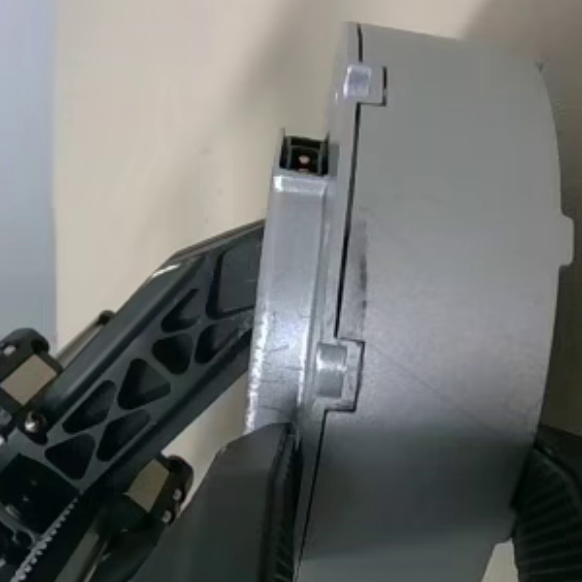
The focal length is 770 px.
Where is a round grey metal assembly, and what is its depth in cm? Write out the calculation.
Position in the image: (414, 260)
Endpoints: (256, 308), (550, 349)
Size in pixels = √((550 - 256)² + (349 - 308)²) = 297 px
Real size ≈ 3.4 cm
Distance = focal length × real size / size in pixels = 770 × 3.4 / 297 = 8.8 cm
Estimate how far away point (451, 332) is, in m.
0.084
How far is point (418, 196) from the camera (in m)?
0.087
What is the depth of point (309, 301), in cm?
8.9
